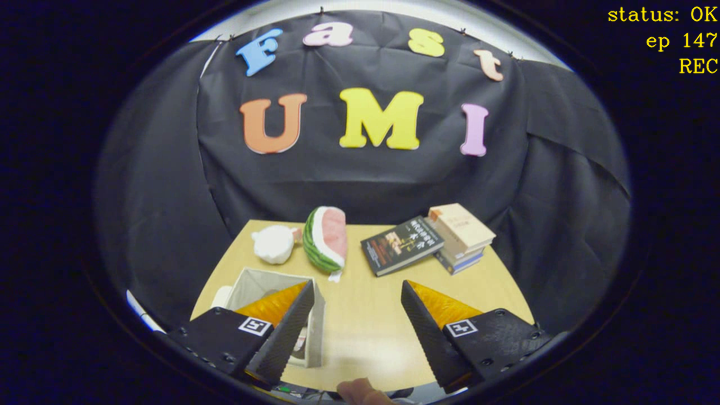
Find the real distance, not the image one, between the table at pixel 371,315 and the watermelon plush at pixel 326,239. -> around 297mm
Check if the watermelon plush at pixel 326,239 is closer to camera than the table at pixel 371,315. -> no
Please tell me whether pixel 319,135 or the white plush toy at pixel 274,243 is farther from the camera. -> pixel 319,135
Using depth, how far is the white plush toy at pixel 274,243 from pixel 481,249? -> around 726mm
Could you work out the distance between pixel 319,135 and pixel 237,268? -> around 707mm
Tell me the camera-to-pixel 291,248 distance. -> around 591mm
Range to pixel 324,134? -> around 713mm
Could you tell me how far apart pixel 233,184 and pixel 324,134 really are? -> around 599mm
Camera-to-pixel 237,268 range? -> around 511mm
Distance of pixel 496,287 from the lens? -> around 447mm
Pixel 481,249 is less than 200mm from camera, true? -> no
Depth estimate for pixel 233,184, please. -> around 798mm
